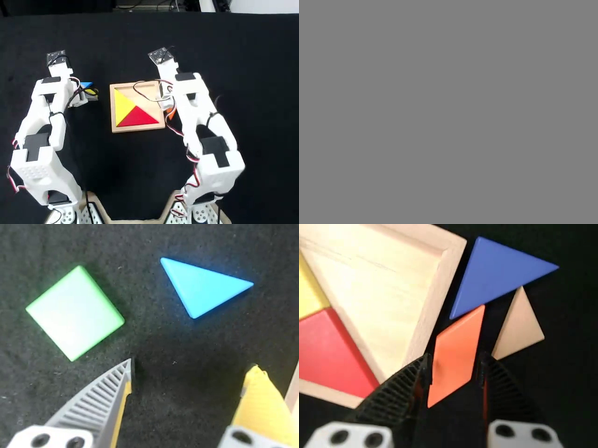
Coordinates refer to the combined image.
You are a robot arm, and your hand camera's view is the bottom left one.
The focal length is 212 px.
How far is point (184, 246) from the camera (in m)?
0.109
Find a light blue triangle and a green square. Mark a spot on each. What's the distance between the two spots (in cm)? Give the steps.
Light blue triangle: pixel (203, 289), depth ≈ 10.5 cm
Green square: pixel (75, 312), depth ≈ 10.6 cm
Difference across the image ≈ 6.5 cm
Depth difference = 10.6 - 10.5 = 0.1 cm
Straight-line distance = √(difference across the image² + depth difference²) = √(6.5² + 0.1²) = 6.5 cm
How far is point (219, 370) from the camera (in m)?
0.125
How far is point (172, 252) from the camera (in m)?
0.110
